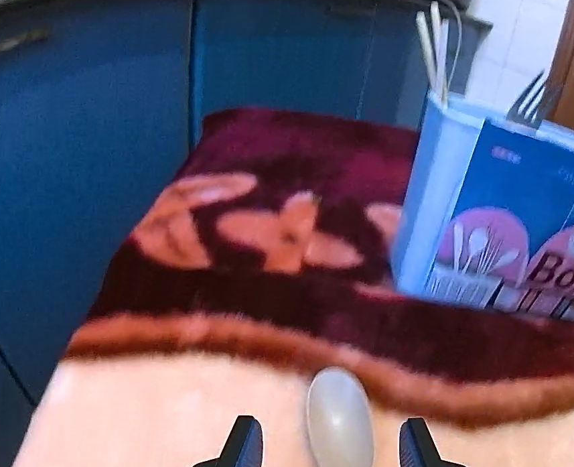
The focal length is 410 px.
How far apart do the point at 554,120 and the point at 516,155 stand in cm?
140.1

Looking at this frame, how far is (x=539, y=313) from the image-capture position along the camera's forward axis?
0.758ft

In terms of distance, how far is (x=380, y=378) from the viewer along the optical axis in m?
0.185

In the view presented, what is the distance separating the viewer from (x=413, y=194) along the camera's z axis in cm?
24.5

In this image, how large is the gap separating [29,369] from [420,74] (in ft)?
3.823

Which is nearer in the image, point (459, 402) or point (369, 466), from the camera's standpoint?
point (369, 466)

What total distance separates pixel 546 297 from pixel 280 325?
0.551 feet

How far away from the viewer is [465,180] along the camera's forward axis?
198 mm

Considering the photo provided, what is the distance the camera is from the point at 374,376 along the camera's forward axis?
0.607 feet

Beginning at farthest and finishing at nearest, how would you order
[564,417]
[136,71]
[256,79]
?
[256,79] → [136,71] → [564,417]

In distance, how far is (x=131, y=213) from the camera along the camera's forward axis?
22.92 inches

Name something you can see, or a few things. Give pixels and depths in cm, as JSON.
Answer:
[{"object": "grey-white spoon", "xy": [344, 439], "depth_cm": 15.1}, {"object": "blanket", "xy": [154, 431], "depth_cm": 15.7}]

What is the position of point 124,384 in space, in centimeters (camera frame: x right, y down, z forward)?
(-7.9, 6.7, 17.6)

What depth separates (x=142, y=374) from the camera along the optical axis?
18.2cm

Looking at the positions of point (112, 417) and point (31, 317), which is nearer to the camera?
point (112, 417)

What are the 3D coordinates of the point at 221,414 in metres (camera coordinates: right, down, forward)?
(-0.030, 0.077, 0.167)

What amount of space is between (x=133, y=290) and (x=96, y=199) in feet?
1.146

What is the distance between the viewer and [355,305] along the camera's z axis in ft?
0.747
